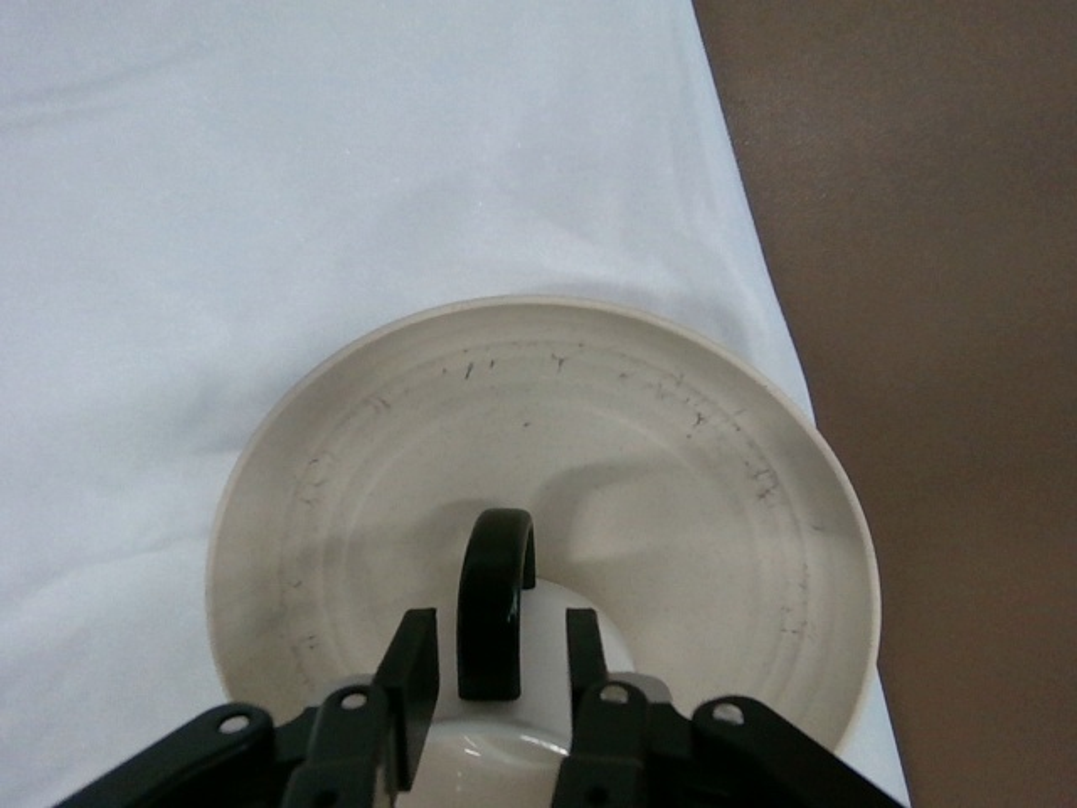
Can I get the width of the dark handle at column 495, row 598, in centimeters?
1.6
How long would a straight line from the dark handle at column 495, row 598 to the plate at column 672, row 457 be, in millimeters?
88
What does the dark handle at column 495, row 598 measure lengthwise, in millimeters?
55
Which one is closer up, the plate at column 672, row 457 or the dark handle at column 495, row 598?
dark handle
